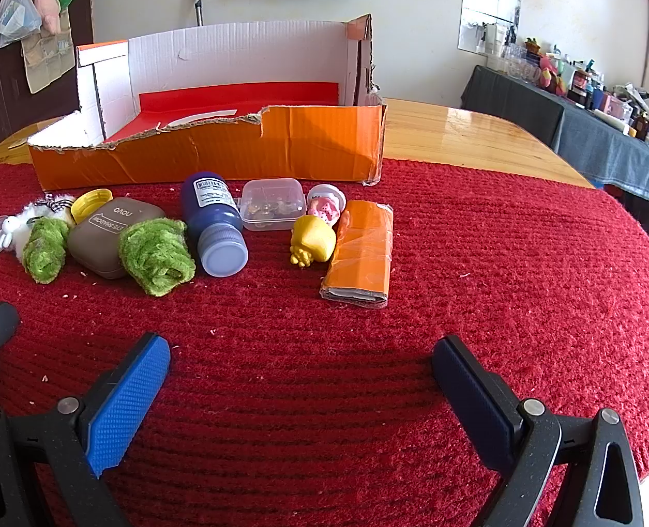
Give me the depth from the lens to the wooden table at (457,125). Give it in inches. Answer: around 14.8 inches
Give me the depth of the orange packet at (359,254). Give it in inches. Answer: around 5.7 inches
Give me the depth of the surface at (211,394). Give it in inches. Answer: around 3.8 inches
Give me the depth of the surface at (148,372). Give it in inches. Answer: around 3.4 inches
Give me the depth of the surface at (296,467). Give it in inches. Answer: around 3.2 inches
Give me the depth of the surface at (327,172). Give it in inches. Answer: around 8.0 inches
